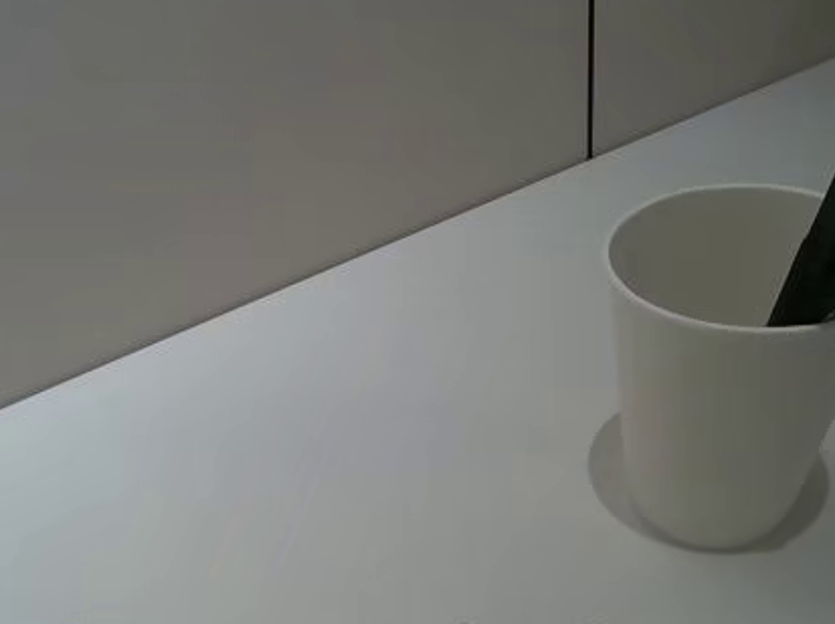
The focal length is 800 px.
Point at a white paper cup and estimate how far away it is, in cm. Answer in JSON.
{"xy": [730, 400], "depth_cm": 24.2}
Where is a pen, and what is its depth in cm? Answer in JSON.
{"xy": [833, 257], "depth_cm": 20.2}
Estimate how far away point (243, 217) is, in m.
0.44
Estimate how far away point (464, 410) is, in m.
0.38
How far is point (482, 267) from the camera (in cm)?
47.1
